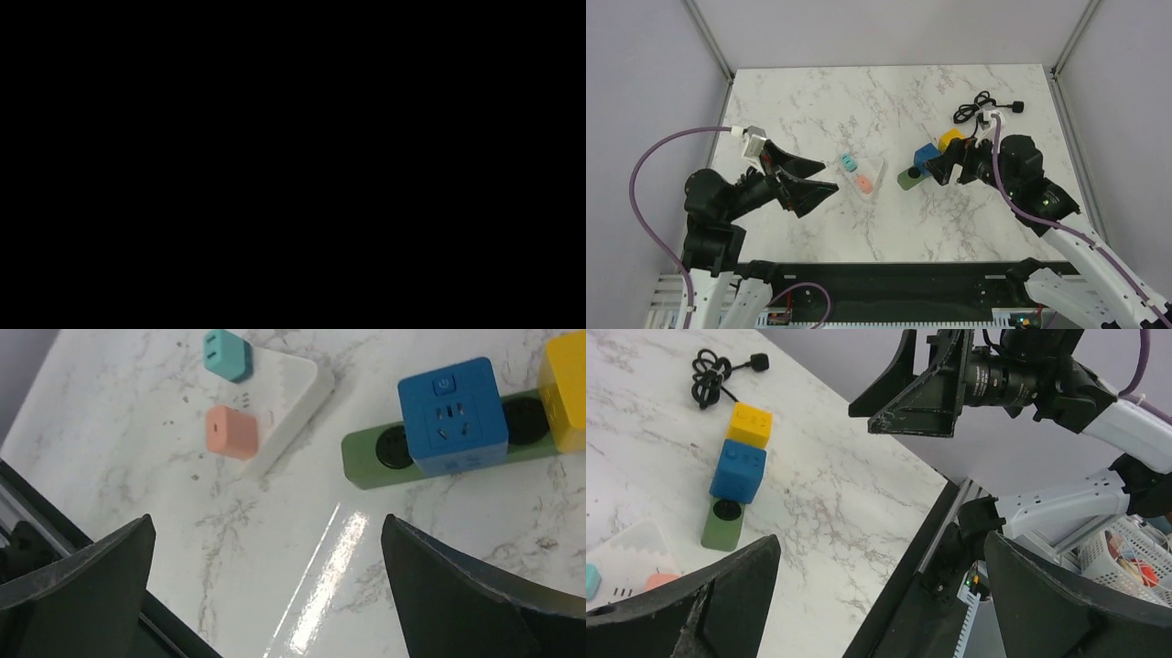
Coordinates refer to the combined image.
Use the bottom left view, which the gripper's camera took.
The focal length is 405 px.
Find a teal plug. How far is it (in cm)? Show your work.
Pixel: (225, 353)
Edge pixels: (204, 343), (252, 368)
Apparent span = sqrt((252 - 204)^2 + (368 - 343)^2) = 54 px
Physical span ≈ 5.3 cm
Depth = focal length * physical span / apparent span = 405 * 5.3 / 54 = 39.8 cm
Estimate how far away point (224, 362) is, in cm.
38.5
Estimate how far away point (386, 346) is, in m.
0.39
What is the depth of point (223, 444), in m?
0.36
